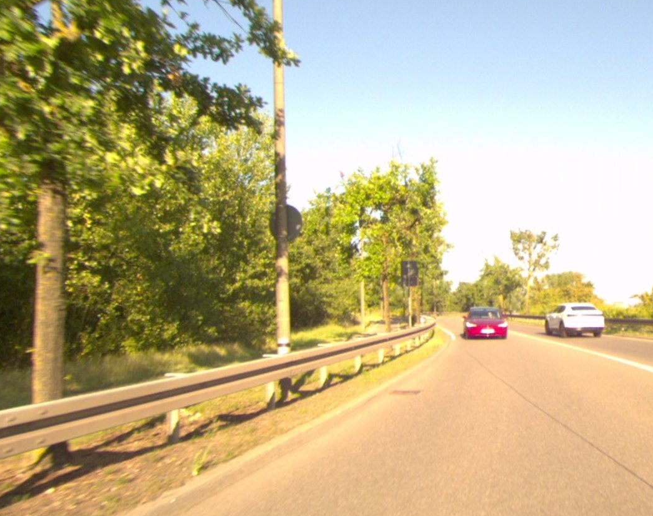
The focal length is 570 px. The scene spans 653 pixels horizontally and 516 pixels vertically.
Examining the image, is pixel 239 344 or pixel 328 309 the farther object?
pixel 328 309

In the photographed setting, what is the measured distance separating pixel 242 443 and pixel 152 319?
9607 mm

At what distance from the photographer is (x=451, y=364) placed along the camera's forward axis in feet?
49.7

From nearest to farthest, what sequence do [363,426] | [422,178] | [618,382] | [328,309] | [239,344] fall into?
[363,426]
[618,382]
[422,178]
[239,344]
[328,309]

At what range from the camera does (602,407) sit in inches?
308

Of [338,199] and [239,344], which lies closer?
[338,199]

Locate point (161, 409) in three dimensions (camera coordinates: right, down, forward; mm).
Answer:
(-1336, 1354, 5649)

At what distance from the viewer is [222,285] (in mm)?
19327

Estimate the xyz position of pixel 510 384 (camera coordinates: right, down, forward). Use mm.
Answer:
(3624, 2495, 10703)

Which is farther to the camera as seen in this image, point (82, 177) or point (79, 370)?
point (79, 370)

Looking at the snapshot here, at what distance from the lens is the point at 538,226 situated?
48.4 metres

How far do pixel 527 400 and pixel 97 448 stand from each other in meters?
6.46

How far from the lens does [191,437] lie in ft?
24.9

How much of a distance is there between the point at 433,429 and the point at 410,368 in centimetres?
589

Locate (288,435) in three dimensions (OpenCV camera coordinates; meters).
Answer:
(-0.38, 2.14, 7.25)

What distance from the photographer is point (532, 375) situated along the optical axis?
12.0 metres

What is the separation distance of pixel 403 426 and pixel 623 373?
21.4ft

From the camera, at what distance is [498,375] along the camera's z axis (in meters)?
12.5

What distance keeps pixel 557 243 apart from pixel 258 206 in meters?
39.7

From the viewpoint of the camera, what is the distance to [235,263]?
19.5m

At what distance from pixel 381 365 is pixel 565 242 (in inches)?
1666

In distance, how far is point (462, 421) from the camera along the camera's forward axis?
771 cm

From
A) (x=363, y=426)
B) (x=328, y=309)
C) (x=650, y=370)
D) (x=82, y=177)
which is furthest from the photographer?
(x=328, y=309)
